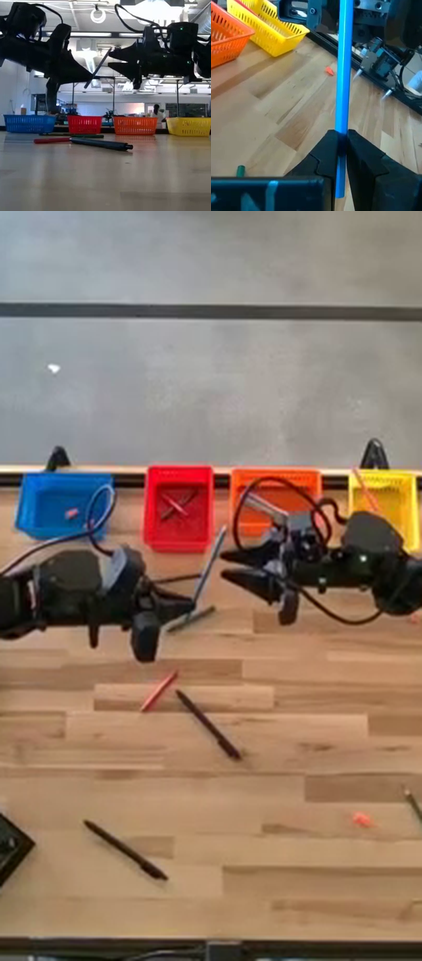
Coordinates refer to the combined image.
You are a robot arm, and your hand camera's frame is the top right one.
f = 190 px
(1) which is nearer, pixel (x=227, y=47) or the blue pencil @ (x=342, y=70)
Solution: The blue pencil @ (x=342, y=70)
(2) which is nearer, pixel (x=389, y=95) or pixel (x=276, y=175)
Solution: Pixel (x=276, y=175)
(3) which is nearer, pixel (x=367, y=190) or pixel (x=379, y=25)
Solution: Pixel (x=367, y=190)
